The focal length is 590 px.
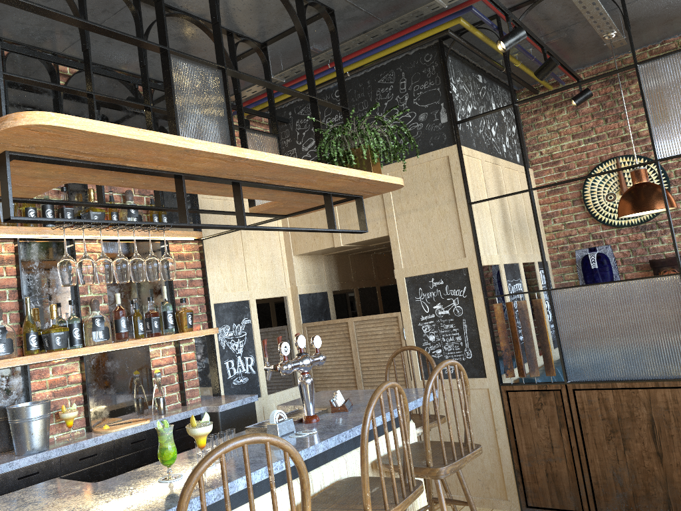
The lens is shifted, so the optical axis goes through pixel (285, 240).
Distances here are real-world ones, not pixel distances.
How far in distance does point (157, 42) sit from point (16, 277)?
1690 millimetres

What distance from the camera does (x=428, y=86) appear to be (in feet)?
14.2

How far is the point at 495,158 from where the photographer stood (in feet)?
15.6

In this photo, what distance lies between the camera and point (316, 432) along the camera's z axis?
2.55 meters

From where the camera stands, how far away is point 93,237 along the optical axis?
3.67 meters

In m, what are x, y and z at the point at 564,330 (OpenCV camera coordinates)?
(1.79, 0.57, 3.74)

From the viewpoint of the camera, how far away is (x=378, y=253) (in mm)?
6089

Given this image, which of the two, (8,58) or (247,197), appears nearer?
(247,197)

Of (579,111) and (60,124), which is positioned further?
(579,111)

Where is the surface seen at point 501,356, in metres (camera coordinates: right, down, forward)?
(1.52, 0.81, 4.11)

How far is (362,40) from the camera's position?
3.82 meters

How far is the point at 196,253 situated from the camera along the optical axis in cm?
437

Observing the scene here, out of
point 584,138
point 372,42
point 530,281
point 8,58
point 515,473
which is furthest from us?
point 584,138

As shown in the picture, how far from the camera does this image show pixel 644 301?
137 inches

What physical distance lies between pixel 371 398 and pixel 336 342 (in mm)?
2669

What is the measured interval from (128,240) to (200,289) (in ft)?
2.30

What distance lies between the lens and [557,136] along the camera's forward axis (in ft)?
17.8

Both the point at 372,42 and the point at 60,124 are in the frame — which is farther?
the point at 372,42

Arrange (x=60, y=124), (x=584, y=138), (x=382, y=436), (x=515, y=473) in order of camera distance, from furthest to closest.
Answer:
(x=584, y=138)
(x=515, y=473)
(x=382, y=436)
(x=60, y=124)

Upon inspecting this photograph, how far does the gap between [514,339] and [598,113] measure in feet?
8.28

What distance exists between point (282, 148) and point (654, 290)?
304 cm

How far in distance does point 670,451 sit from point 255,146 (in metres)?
3.03

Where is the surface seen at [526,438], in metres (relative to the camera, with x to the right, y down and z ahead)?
(1.60, 1.30, 3.86)
